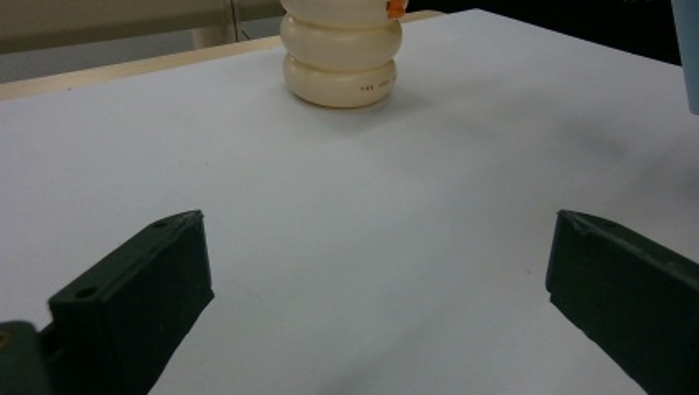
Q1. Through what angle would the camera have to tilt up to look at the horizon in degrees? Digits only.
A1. 42

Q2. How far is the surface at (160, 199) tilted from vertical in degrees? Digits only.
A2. 90

